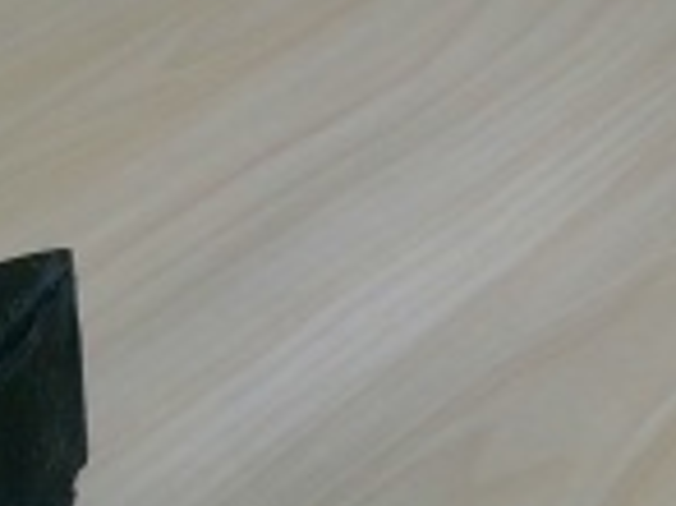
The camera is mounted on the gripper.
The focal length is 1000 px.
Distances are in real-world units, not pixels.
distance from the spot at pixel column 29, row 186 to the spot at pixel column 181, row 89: 0.060m
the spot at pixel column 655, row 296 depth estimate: 0.306m
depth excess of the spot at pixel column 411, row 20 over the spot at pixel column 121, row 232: 0.054m
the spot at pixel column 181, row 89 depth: 0.338m
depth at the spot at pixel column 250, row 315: 0.295m
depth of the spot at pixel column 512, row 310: 0.301m
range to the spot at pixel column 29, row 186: 0.315m
